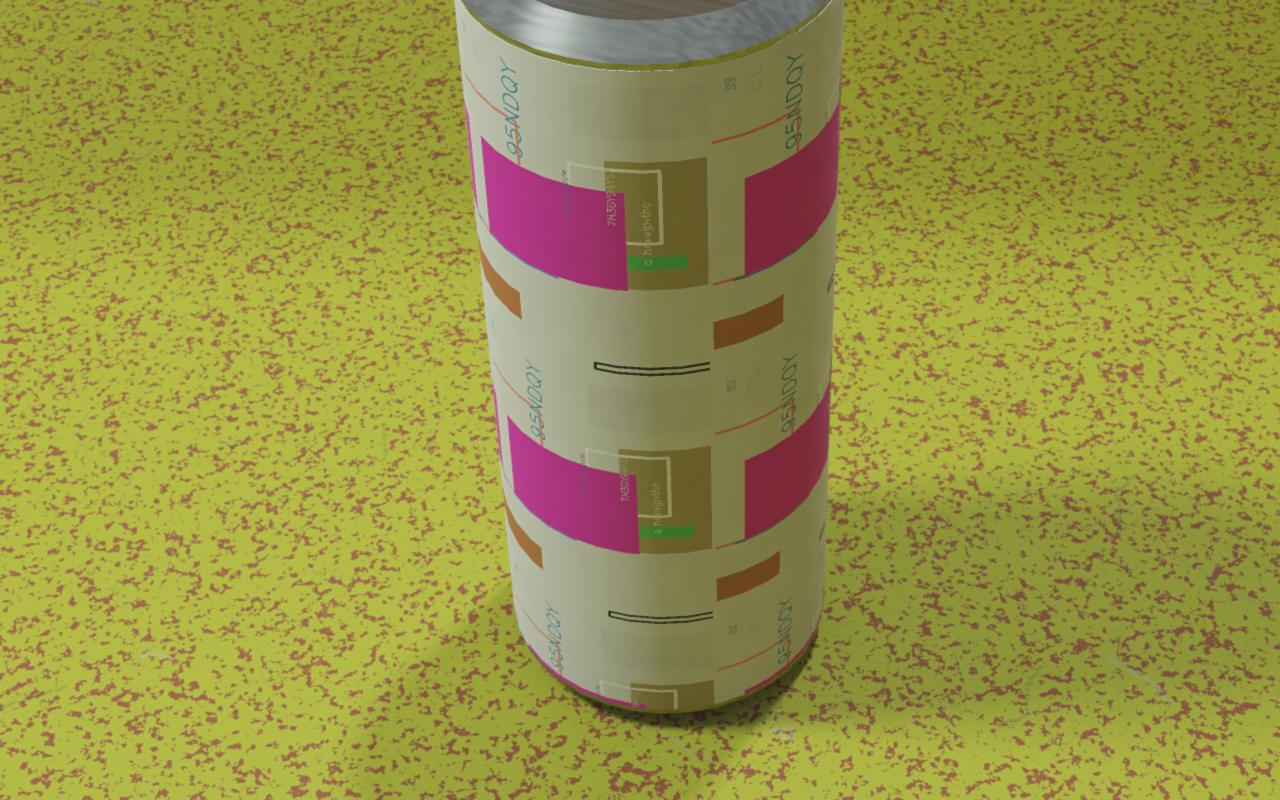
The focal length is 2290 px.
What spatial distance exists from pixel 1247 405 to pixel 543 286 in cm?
16.9

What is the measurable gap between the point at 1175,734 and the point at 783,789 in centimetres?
6.5

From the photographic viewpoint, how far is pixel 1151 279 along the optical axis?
0.46m

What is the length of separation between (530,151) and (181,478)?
146mm

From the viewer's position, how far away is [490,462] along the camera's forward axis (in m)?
0.42

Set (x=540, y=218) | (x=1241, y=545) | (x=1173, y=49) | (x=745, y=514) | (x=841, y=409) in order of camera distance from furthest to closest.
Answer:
(x=1173, y=49)
(x=841, y=409)
(x=1241, y=545)
(x=745, y=514)
(x=540, y=218)

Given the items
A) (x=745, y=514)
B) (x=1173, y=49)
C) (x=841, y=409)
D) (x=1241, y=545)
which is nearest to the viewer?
(x=745, y=514)

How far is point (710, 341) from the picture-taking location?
1.054ft

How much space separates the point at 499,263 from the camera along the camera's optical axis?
326 mm

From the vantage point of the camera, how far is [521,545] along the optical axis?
36.7cm

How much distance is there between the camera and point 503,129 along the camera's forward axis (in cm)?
30.7

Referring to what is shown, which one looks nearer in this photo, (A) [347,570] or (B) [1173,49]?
(A) [347,570]

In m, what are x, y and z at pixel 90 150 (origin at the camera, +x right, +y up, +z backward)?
(-0.121, 0.055, -0.503)

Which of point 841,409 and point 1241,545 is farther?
point 841,409

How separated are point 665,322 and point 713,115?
1.36 inches

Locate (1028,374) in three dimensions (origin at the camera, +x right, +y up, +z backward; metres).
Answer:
(0.074, 0.005, -0.439)

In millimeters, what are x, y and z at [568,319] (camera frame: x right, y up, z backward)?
(-10, 11, -321)

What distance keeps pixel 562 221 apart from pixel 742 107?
3.0 centimetres

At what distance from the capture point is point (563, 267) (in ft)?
1.03

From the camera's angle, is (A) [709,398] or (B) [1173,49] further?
(B) [1173,49]

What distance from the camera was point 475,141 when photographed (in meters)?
0.32

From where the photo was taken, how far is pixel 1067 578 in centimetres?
39.9

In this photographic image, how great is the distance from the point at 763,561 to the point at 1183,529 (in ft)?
0.30
